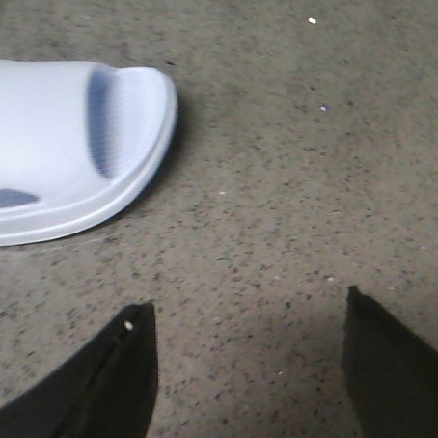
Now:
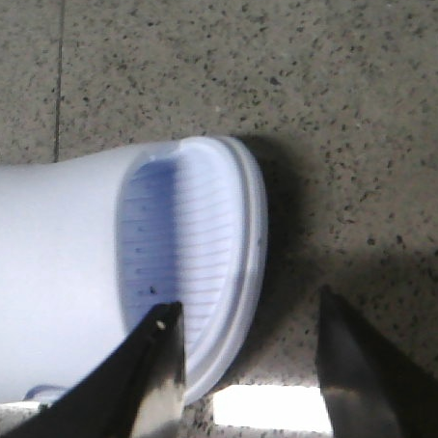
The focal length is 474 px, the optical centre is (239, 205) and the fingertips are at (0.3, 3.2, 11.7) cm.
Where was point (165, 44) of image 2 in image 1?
[90, 37]
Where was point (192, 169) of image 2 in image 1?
[126, 87]
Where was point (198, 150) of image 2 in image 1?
[131, 76]
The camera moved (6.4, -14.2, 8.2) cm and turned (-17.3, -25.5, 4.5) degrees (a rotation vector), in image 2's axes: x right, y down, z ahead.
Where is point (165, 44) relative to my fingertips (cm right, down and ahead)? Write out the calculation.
Match in image 1: (90, 37)
Lens distortion: small
With the camera's turn undone = (90, 37) rotated by (17.3, 25.5, -4.5) degrees = (281, -132)
Disparity in y = -132 - 44 = -176 px
Pixels from centre = -132 - 205 = -337 px
Depth = (focal length × move down - pixels from centre × move ahead) / disparity = (474 × (-14.2) - (-337) × 8.2) / (-176) = (-6730.8 - (-2763.4)) / (-176) = -3967.4 / (-176) = 22.5 cm
Right of the camera = (x - centre x) × depth / focal length = (165 - 239) × 22.5 / 474 = -3.5 cm
Down from the camera = (y - centre y) × depth / focal length = (44 - 205) × 22.5 / 474 = -7.6 cm
From the fingertips = (right, down, depth) - fingertips = (-3.5, -7.6, 22.5) - (0.3, 3.2, 11.7) = (-3.8, -10.8, 10.8) cm
Would closing now pinch that exact spot? no
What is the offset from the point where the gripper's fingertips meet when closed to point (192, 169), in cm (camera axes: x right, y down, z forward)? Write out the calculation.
Match in image 1: (126, 87)
Lens distortion: small
With the camera's turn undone = (126, 87) rotated by (17.3, 25.5, -4.5) degrees = (325, -81)
Disparity in y = -81 - 169 = -250 px
Pixels from centre = -81 - 205 = -286 px
Depth = (focal length × move down - pixels from centre × move ahead) / disparity = (474 × (-14.2) - (-286) × 8.2) / (-250) = (-6730.8 - (-2345.2)) / (-250) = -4385.6 / (-250) = 17.5 cm
Right of the camera = (x - centre x) × depth / focal length = (192 - 239) × 17.5 / 474 = -1.7 cm
Down from the camera = (y - centre y) × depth / focal length = (169 - 205) × 17.5 / 474 = -1.3 cm
From the fingertips = (right, down, depth) - fingertips = (-1.7, -1.3, 17.5) - (0.3, 3.2, 11.7) = (-2.0, -4.5, 5.8) cm
Would closing now pinch that exact spot? no
